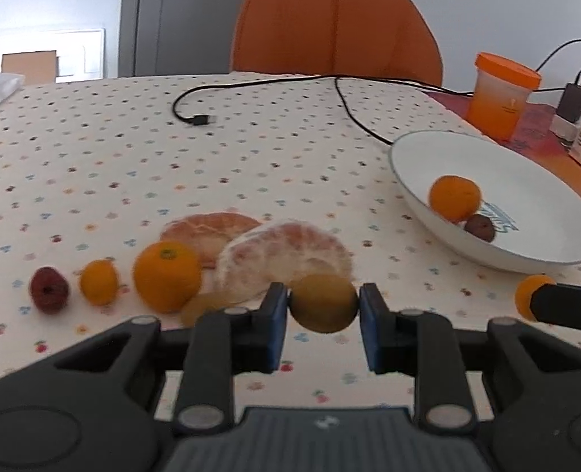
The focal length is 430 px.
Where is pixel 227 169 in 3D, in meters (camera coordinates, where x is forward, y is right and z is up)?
(0.359, -0.055, 0.056)

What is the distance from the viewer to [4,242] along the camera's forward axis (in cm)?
24.0

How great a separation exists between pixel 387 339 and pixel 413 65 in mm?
870

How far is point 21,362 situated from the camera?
180mm

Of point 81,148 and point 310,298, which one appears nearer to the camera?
point 310,298

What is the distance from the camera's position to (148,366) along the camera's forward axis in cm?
8.4

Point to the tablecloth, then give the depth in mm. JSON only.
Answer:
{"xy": [103, 166], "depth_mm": 331}

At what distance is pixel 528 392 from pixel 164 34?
70.82 inches

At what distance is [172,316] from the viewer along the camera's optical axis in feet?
0.739

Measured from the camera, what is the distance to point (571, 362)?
0.233 feet

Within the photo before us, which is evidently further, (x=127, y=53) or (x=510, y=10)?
(x=127, y=53)

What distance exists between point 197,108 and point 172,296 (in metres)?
0.294

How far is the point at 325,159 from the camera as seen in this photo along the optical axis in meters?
0.399

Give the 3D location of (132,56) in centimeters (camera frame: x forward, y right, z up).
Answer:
(154.9, -66.8, 71.8)

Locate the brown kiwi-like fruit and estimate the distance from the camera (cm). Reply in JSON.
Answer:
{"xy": [324, 303], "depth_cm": 14.2}

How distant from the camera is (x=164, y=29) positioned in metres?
1.535

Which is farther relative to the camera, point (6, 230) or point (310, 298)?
point (6, 230)

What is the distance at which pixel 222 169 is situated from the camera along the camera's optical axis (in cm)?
35.7

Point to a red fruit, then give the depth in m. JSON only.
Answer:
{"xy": [49, 290], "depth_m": 0.201}

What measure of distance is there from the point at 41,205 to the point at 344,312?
0.814ft
